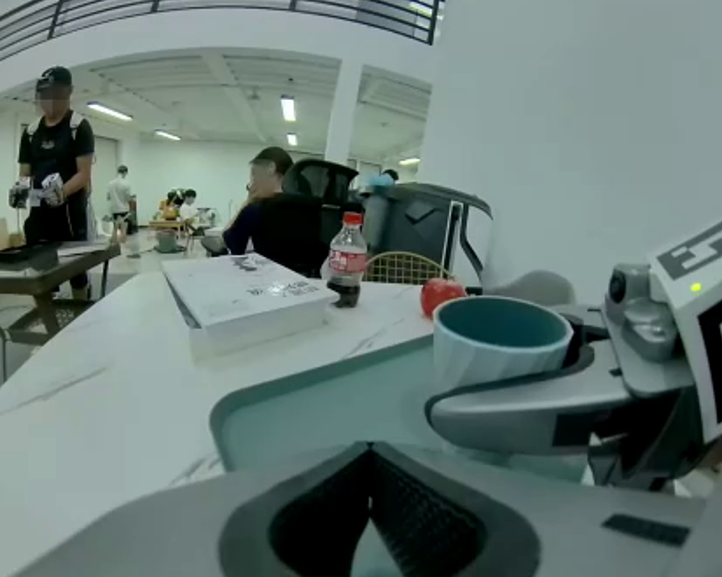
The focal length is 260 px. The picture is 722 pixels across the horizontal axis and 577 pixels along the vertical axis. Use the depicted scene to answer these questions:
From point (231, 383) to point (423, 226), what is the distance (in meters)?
1.155

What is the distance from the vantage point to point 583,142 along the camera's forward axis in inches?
38.06

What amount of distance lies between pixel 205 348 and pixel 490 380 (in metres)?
0.279

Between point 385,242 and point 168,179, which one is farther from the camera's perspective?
point 168,179

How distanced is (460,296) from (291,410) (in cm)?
34.4

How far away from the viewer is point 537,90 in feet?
3.899

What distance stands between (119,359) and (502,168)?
1897 millimetres

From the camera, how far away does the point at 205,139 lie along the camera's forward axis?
4306 millimetres

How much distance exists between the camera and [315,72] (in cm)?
265.1

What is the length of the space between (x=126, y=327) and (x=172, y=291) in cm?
8.1

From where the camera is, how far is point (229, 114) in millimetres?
4190

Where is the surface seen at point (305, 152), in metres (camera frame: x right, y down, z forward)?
(-1.057, -2.588, 4.751)

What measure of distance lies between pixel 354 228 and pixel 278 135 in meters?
5.185

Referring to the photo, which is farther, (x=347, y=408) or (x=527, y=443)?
(x=347, y=408)

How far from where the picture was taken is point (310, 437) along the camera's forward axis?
190mm

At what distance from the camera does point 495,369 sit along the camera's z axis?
112 mm

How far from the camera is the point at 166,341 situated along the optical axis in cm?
27.9

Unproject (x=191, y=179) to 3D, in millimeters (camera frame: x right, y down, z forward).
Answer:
(-3226, -2146, 4453)

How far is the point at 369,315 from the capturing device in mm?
445

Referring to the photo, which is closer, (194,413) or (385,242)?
(194,413)

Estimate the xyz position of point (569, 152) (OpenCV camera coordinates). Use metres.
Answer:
(1.018, -0.695, 1.047)

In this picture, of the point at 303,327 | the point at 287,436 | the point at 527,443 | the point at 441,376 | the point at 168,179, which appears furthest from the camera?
the point at 168,179

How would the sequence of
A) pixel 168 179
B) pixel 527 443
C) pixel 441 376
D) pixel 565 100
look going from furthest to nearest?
pixel 168 179 > pixel 565 100 > pixel 441 376 > pixel 527 443
